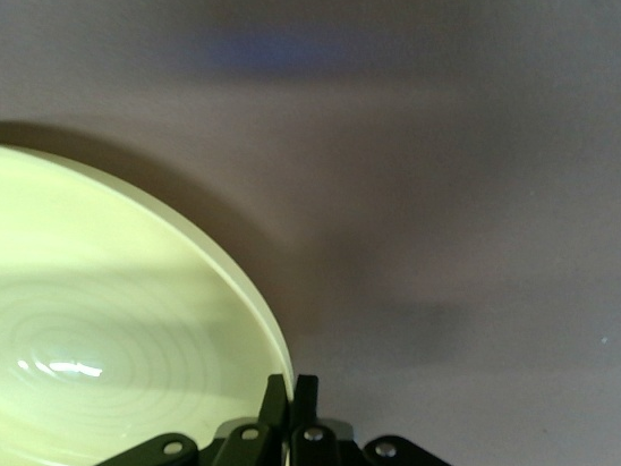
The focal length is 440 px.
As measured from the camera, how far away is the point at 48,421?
193 millimetres

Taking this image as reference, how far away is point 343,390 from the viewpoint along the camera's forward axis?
0.174 metres

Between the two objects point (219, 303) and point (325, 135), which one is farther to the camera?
point (219, 303)

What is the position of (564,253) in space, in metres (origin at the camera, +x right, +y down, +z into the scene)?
(0.080, 0.006, 0.135)

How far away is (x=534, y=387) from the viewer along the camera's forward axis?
0.549ft

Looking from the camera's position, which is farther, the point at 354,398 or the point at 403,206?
the point at 354,398

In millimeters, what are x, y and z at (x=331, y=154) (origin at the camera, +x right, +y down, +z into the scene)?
(6, -22, 123)

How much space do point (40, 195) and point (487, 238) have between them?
13.6 cm

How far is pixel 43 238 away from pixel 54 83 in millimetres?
52

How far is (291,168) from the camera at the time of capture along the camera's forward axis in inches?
4.94

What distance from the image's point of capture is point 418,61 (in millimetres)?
109

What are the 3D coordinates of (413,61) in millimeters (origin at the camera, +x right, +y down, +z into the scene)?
(26, -42, 109)

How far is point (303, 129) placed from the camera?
0.392ft

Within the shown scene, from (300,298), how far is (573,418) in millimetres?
128

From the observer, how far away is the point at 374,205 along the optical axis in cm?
13.0

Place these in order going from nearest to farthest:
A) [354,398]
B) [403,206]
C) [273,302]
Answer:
[403,206] → [273,302] → [354,398]

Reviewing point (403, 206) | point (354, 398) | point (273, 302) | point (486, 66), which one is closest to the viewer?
point (486, 66)

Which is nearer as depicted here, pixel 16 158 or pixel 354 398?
pixel 16 158

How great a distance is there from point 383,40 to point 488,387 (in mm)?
135

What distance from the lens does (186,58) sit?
112 mm

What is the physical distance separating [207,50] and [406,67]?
1.95 inches

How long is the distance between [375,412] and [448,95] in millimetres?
129

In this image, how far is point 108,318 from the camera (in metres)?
0.160
